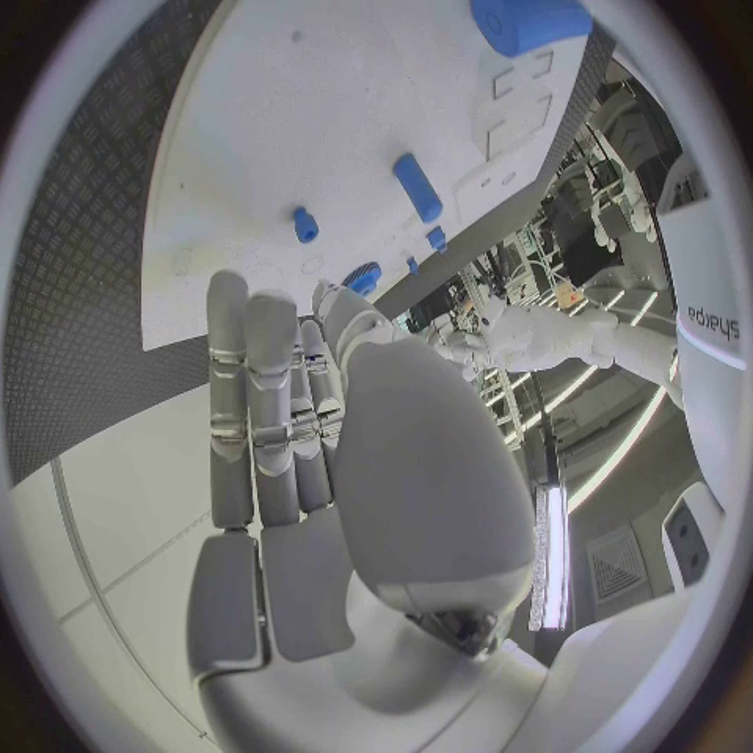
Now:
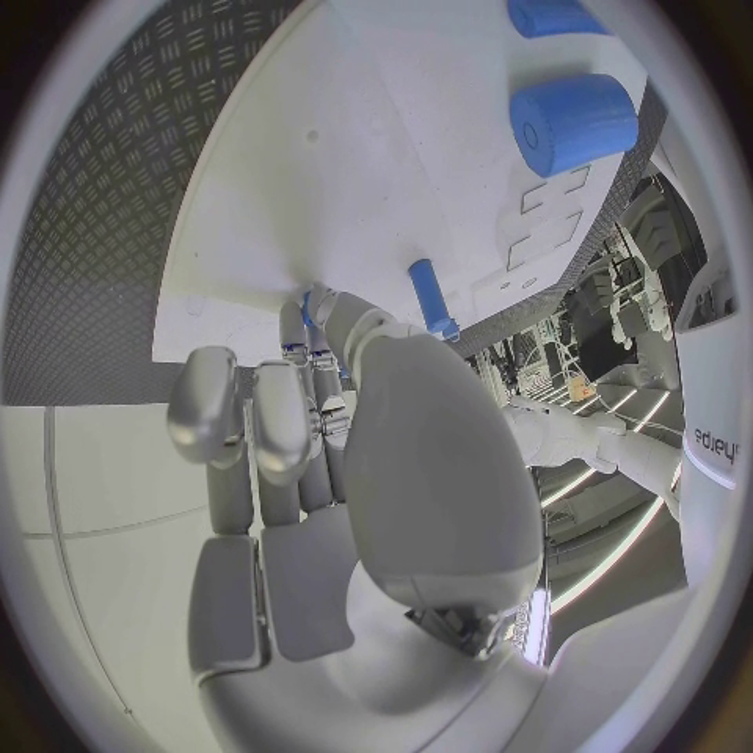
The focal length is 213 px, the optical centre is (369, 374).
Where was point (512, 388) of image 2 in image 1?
[501, 298]
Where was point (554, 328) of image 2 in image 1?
[536, 238]
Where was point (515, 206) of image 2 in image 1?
[487, 93]
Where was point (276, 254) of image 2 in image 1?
[263, 170]
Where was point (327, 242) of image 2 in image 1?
[313, 147]
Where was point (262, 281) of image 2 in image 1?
[250, 207]
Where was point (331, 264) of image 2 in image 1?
[319, 172]
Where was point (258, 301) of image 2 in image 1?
[246, 236]
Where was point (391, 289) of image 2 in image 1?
[378, 195]
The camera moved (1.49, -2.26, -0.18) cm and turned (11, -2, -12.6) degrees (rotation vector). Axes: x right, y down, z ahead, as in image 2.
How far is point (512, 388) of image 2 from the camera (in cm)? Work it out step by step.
Match in image 1: (501, 298)
Lens distortion: too large to triangulate
Estimated depth ≈ 71.9 cm
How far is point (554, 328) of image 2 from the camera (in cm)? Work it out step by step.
Match in image 1: (536, 238)
Lens distortion: too large to triangulate
Estimated depth ≈ 211.3 cm
